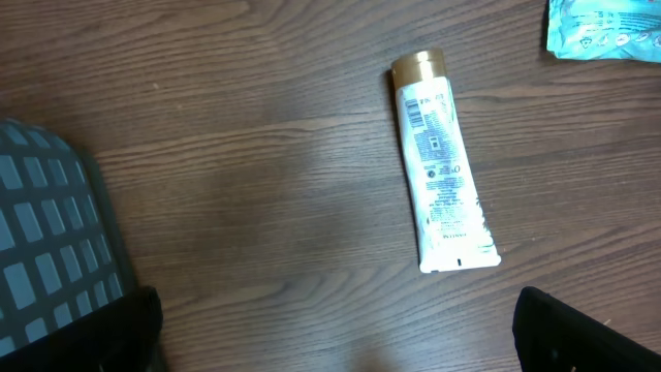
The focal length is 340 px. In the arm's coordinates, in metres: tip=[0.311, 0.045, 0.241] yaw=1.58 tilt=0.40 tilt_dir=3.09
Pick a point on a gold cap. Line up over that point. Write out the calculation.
Gold cap: at (418, 66)
Where the gripper would land: (324, 206)
Offset right in the picture ≈ 0.080 m
Offset up in the picture ≈ 0.128 m
Picture right, in the arm's axes = (cos(yaw), sin(yaw)) = (cos(1.58), sin(1.58)) = (-0.009, 1.000)
Picture up, in the arm's axes = (-sin(yaw), cos(yaw)) = (-1.000, -0.009)
Move = offset right * picture right + offset up * picture up = 0.080 * (-0.009, 1.000) + 0.128 * (-1.000, -0.009) = (-0.129, 0.079) m
Target = tip + move = (0.311, 0.045) + (-0.129, 0.079) = (0.182, 0.124) m
Distance to move = sqrt((-0.129)^2 + 0.079^2) = 0.151 m
Lined up to begin with (within 0.02 m)? 0.151 >= 0.02, so no
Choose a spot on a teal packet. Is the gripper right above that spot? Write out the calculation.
Teal packet: at (606, 29)
Where the gripper would land: (324, 206)
Offset right in the picture ≈ 0.275 m
Offset up in the picture ≈ 0.178 m
Picture right, in the arm's axes = (cos(yaw), sin(yaw)) = (cos(1.58), sin(1.58)) = (-0.009, 1.000)
Picture up, in the arm's axes = (-sin(yaw), cos(yaw)) = (-1.000, -0.009)
Move = offset right * picture right + offset up * picture up = 0.275 * (-0.009, 1.000) + 0.178 * (-1.000, -0.009) = (-0.180, 0.273) m
Target = tip + move = (0.311, 0.045) + (-0.180, 0.273) = (0.131, 0.318) m
Distance to move = sqrt((-0.180)^2 + 0.273^2) = 0.327 m
Lined up (within 0.02 m)? 0.327 >= 0.02, so no
